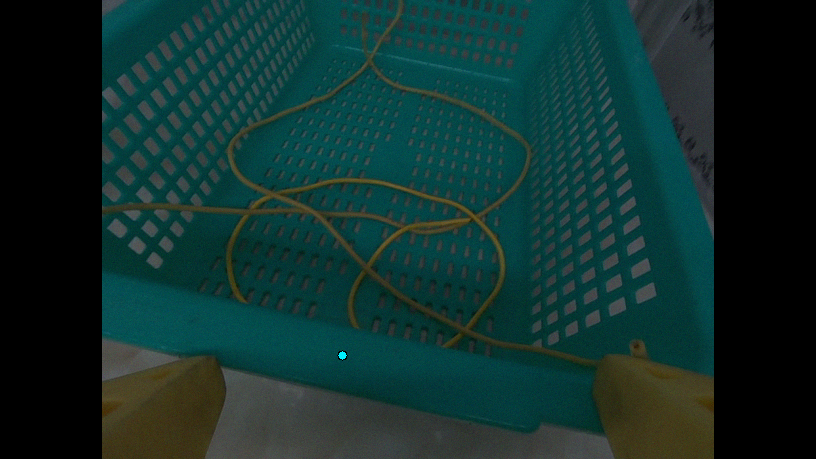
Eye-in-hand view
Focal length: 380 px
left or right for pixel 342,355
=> left
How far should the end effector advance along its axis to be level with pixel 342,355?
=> 6 mm
